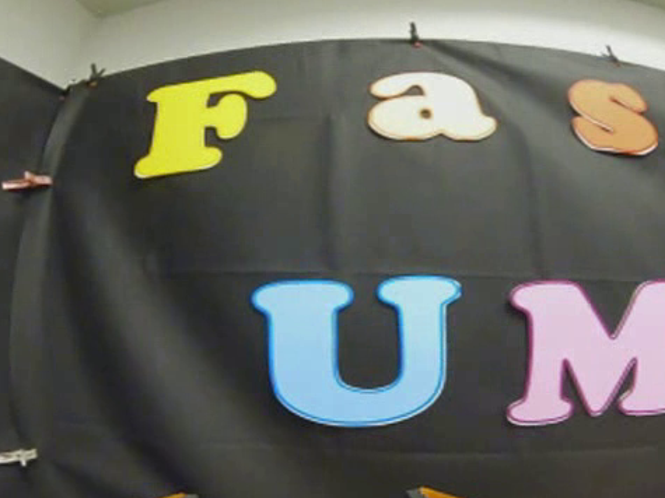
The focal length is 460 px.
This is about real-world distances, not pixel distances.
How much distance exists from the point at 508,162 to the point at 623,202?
0.769 ft

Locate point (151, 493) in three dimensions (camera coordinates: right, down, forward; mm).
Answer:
(-347, 525, 683)

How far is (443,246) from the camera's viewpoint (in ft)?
2.372

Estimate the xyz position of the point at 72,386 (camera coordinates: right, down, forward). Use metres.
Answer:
(-0.513, 0.292, 0.728)

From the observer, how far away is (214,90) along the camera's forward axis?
80.7 centimetres

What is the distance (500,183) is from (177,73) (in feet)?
2.226

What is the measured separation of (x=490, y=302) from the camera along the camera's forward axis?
0.696 metres

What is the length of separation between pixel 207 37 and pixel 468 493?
1.178 metres

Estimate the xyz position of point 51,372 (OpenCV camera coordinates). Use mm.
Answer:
(-567, 264, 734)

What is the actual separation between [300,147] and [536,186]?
1.392ft

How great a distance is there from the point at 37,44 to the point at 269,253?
3.047ft

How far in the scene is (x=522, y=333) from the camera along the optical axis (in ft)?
2.234

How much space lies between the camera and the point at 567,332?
66.4 centimetres

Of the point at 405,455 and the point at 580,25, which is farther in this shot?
the point at 580,25

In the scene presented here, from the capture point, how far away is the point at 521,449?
0.637 m

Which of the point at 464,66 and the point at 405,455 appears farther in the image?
the point at 464,66

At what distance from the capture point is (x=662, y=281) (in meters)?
0.649

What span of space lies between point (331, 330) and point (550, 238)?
16.45 inches

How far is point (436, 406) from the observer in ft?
2.203

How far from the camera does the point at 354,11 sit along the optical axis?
2.835ft
